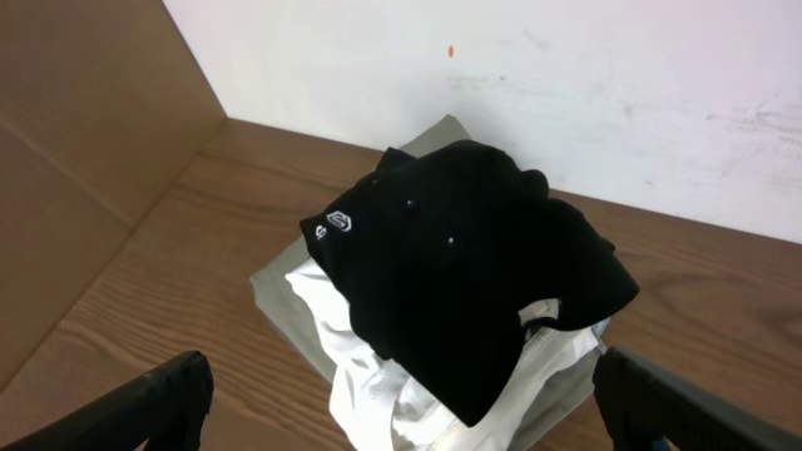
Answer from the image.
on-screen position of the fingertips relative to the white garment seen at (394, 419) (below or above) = above
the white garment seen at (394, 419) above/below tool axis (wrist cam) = down 17.7 cm
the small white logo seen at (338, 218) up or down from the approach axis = down
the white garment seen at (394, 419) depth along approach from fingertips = 12.7 cm
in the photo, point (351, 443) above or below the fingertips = below
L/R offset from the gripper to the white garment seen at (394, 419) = left 0.6 cm
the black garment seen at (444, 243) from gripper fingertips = 22.3 cm
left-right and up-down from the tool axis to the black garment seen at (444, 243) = right 3.1 cm; down 7.9 cm
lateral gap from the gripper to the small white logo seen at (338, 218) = left 5.5 cm
